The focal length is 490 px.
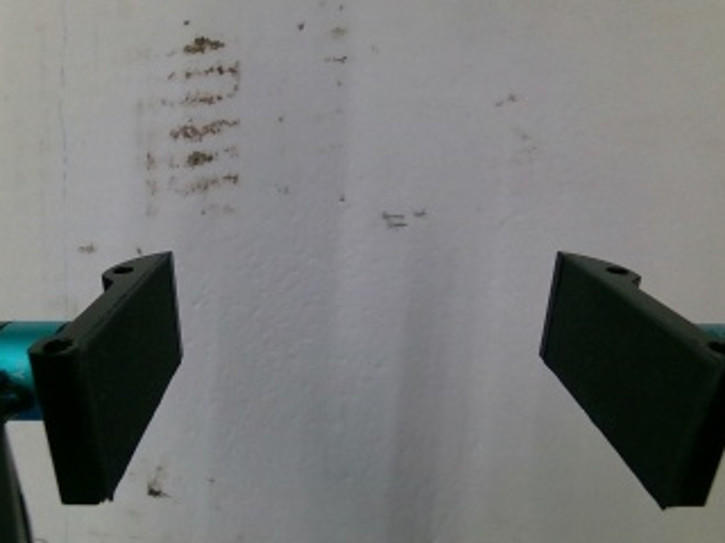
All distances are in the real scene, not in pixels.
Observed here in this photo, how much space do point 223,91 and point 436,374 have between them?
0.136 metres

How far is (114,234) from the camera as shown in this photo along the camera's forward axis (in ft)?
0.632

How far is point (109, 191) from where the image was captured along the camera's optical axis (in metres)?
0.193

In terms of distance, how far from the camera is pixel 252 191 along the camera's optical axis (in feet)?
0.616

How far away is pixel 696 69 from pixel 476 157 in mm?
77

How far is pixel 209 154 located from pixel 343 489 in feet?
0.457

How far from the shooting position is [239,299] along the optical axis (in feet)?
0.618

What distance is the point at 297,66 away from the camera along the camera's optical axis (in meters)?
0.186

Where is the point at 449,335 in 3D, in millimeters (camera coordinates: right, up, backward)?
(31, -23, -182)

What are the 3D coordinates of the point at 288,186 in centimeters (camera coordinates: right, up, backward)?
(-2.9, 3.3, -18.7)

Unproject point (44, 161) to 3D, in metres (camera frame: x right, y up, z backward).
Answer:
(-0.134, 0.046, -0.195)

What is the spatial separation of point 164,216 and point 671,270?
0.611ft

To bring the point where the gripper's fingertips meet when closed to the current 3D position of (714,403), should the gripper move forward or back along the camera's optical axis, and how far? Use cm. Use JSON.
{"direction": "back", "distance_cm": 4.6}

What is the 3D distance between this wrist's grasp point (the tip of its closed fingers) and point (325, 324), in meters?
0.074

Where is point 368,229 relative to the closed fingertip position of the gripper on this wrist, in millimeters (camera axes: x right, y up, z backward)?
(2, 23, -70)

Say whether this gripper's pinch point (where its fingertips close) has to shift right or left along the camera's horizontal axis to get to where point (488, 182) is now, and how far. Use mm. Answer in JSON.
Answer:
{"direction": "right", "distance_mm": 45}

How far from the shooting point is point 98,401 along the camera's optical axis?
69 mm

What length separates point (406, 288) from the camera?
0.602 feet

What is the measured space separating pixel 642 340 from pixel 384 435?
4.77 inches

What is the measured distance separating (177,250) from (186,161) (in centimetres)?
3.5

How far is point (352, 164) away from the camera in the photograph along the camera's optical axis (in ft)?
0.606

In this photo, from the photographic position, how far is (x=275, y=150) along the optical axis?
187 mm
